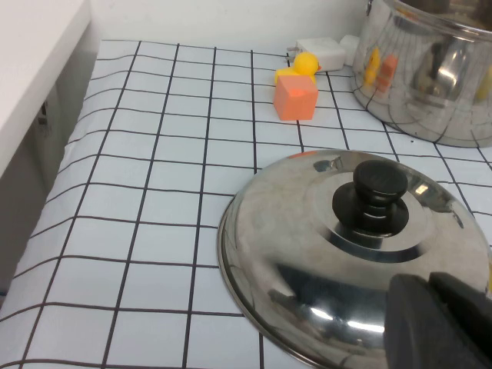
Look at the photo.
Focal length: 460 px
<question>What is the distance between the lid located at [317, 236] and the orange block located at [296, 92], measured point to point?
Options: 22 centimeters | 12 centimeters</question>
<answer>22 centimeters</answer>
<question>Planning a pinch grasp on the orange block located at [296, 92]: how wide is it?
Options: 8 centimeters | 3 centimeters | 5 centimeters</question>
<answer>5 centimeters</answer>
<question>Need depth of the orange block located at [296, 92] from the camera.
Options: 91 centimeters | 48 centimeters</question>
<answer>48 centimeters</answer>
